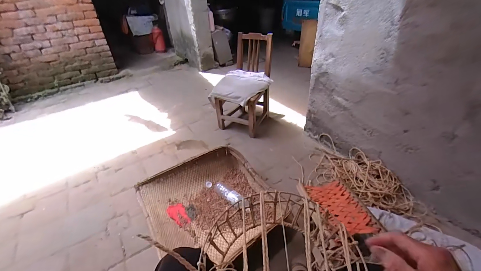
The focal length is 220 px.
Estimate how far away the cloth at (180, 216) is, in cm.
107.9
